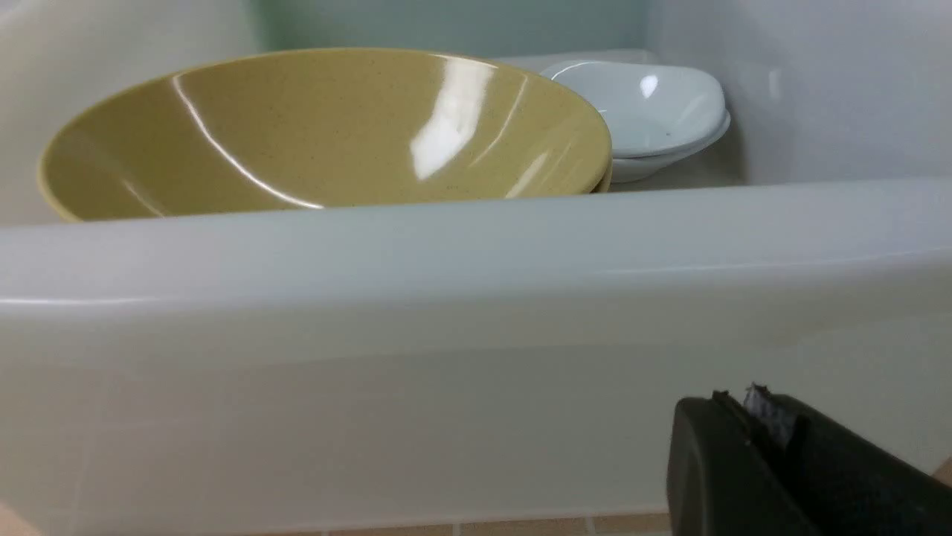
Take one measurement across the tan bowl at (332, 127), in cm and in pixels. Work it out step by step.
True span ≈ 21.3 cm
Edge pixels: (50, 143), (599, 114)
Span in pixels = √((599 - 50)² + (143 - 114)²) = 550 px
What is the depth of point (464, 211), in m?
0.149
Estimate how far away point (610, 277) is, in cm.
13.4
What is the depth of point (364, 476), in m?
0.208
